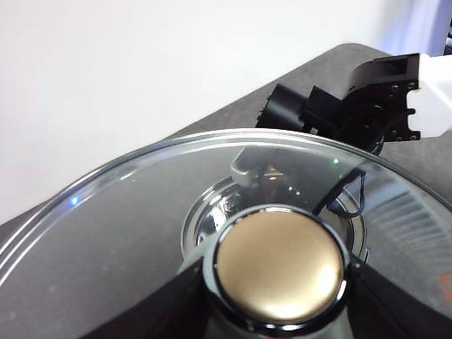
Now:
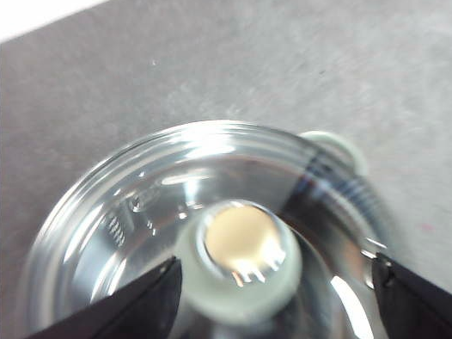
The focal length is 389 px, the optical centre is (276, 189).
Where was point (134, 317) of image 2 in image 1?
on the gripper
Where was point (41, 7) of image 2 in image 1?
[171, 124]
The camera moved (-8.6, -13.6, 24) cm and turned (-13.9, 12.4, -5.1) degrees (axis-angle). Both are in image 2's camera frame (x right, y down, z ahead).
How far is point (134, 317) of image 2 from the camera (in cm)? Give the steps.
In image 1: it moves with the camera, so can't triangulate
Estimated depth ≈ 9.7 cm
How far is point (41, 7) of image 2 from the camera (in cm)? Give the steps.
In image 1: (171, 124)
Lens distortion: small
With the camera's turn undone = (171, 124) rotated by (13.9, -12.4, 5.1) degrees = (72, -6)
Disparity in x = 72 − 41 = 31 px
Pixels from centre = 72 − 276 = -204 px
Depth = (focal length × move right − pixels from centre × move ahead) ÷ disparity = (389 × (-8.6) − (-204) × 24) ÷ 31 = (-3345.4 − (-4896)) ÷ 31 = 1550.6 ÷ 31 = 50.0 cm
